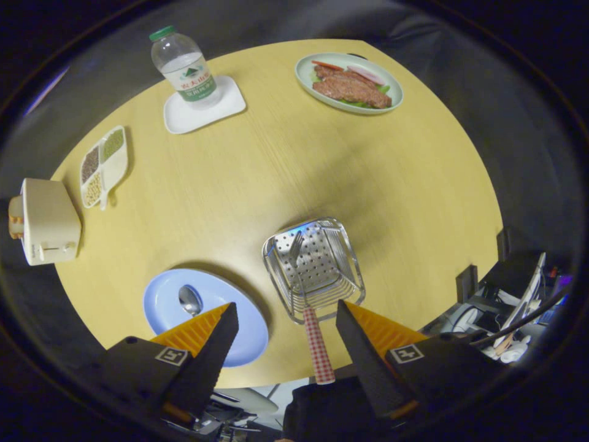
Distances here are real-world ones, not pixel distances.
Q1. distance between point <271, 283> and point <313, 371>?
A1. about 21.9 centimeters

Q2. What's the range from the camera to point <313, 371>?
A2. about 25.9 centimeters

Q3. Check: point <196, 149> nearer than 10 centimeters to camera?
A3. no

